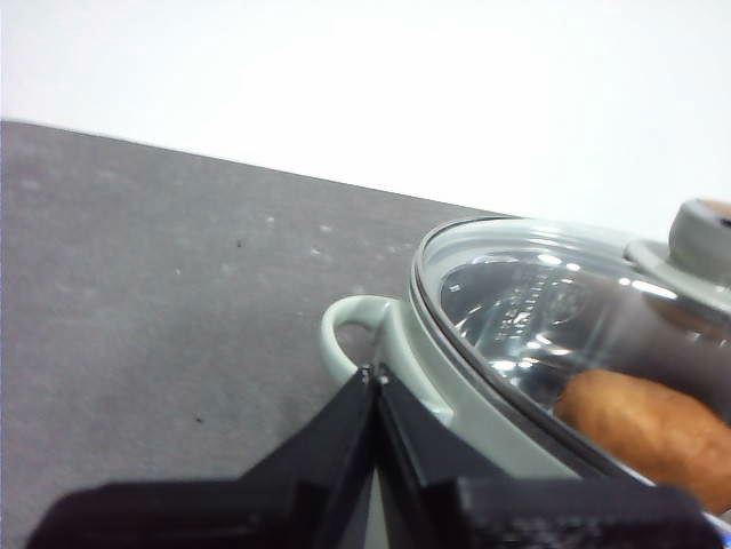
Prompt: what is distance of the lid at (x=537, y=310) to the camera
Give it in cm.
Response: 32.2 cm

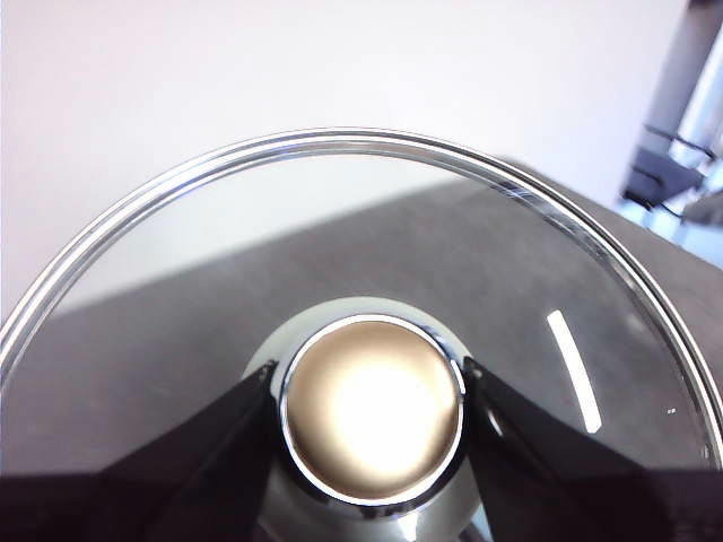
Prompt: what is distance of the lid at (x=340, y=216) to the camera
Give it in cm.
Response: 97.5 cm

